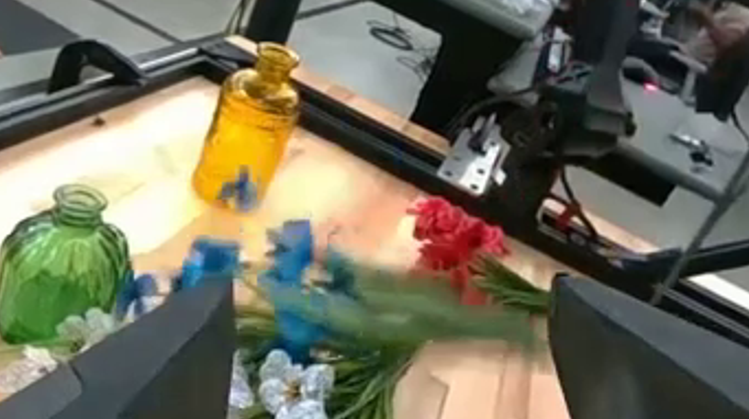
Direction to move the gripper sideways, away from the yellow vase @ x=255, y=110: right.
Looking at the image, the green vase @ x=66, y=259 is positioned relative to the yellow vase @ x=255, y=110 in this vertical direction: down.
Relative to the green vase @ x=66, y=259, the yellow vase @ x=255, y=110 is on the right in the image.
